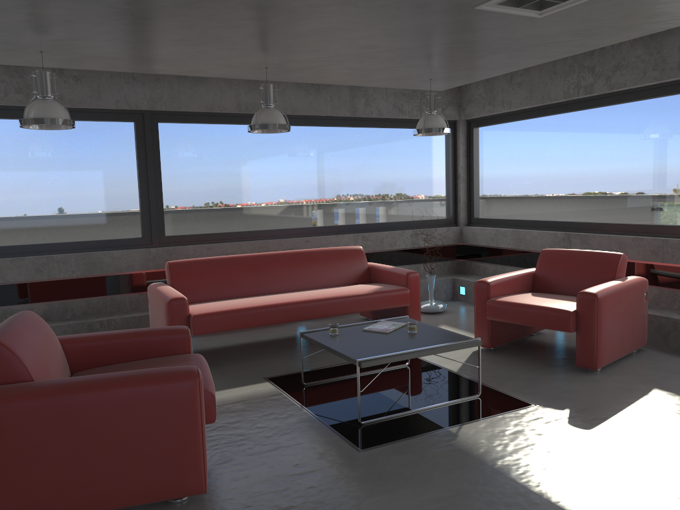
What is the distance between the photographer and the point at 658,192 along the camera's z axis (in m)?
5.90

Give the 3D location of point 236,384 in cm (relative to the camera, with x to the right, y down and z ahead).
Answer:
(-84, 104, 474)

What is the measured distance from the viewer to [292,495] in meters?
2.98

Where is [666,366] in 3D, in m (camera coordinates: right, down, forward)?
(2.69, 0.92, 4.86)

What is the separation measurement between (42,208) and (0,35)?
8.02 ft

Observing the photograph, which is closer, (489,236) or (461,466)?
(461,466)

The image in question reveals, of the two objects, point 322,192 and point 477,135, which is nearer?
point 322,192

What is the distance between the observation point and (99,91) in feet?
20.0

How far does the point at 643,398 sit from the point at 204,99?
17.0 ft

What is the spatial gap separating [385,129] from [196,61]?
3.44 metres

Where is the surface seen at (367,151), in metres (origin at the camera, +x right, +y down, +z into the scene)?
(0.36, -1.37, 7.76)

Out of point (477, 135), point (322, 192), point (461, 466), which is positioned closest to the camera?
point (461, 466)

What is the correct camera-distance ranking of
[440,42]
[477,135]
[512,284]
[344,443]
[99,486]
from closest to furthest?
1. [99,486]
2. [344,443]
3. [440,42]
4. [512,284]
5. [477,135]

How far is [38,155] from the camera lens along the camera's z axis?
6.01 meters

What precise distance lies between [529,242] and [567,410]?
11.7 ft

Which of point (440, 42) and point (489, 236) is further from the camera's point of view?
point (489, 236)

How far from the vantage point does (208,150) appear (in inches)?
268

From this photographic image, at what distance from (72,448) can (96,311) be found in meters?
3.79

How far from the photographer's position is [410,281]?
6098mm

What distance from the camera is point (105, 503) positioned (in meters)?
2.79

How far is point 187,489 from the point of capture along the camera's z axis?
2897mm

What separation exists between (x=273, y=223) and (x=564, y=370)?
384cm

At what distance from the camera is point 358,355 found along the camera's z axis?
12.9ft
